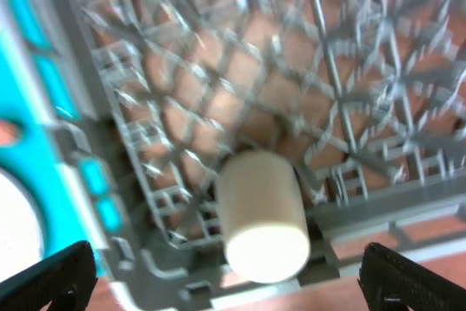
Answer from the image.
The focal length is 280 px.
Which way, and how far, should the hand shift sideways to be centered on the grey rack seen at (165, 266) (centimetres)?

5.8 centimetres left

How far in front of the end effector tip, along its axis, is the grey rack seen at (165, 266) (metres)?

approx. 0.120 metres

